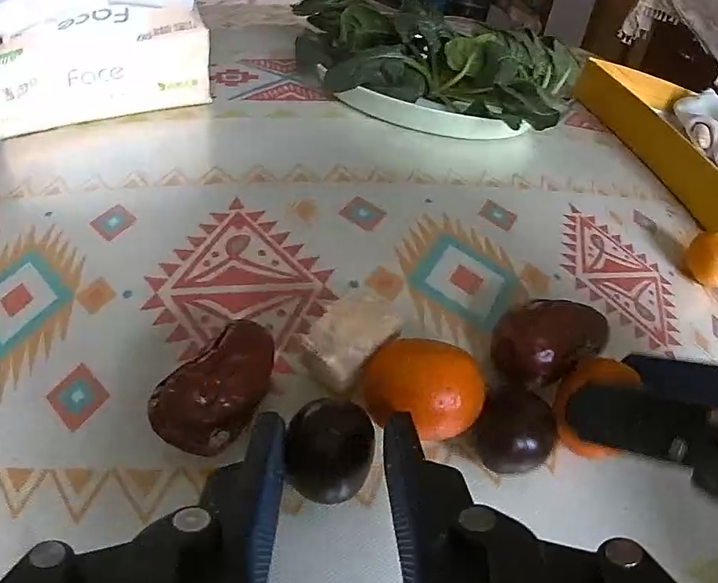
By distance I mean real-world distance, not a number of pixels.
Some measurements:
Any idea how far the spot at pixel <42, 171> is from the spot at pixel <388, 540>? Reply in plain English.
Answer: Looks like 23.7 centimeters.
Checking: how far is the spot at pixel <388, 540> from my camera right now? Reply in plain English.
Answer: 12.1 centimeters.
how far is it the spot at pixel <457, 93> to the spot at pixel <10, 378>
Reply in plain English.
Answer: Around 27.4 centimeters.
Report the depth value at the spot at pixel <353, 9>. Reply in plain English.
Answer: Roughly 29.4 centimeters.
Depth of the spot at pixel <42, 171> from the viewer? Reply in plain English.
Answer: That's 21.0 centimeters.
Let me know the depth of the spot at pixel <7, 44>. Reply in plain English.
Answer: Somewhere near 19.7 centimeters.
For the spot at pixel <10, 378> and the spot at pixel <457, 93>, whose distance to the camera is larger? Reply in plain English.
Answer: The spot at pixel <457, 93> is further.
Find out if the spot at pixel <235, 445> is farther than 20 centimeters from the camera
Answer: No
